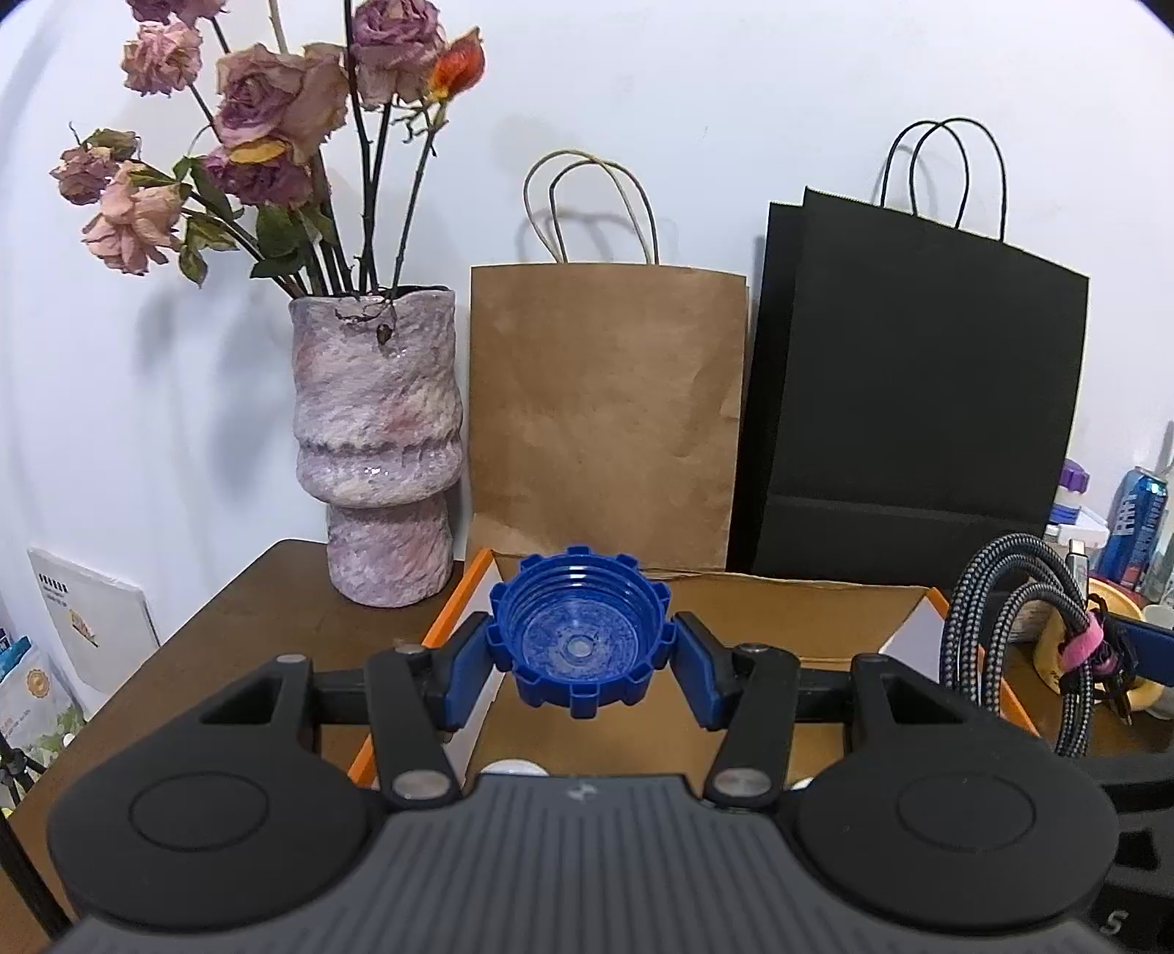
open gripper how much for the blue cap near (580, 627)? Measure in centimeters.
It measures about 5 centimeters.
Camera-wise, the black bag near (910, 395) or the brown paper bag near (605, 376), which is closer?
The black bag, by the look of it.
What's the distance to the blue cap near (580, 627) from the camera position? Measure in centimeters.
Depth: 15 centimeters.
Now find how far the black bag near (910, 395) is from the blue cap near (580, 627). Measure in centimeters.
~29 centimeters
